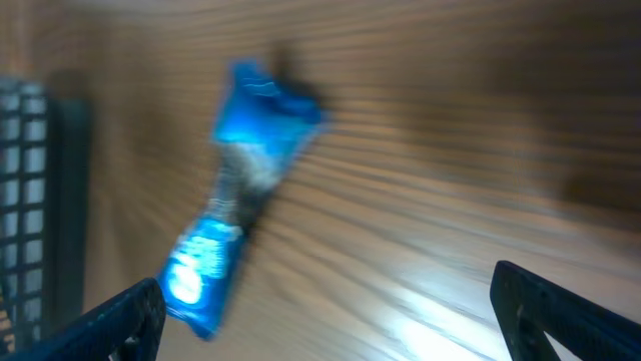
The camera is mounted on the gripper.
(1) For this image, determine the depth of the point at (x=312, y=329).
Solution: 8 inches.
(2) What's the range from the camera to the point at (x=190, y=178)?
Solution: 11 inches.
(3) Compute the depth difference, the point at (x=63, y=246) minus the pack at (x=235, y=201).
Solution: 9 inches.
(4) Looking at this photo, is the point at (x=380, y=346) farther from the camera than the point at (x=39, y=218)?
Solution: No.
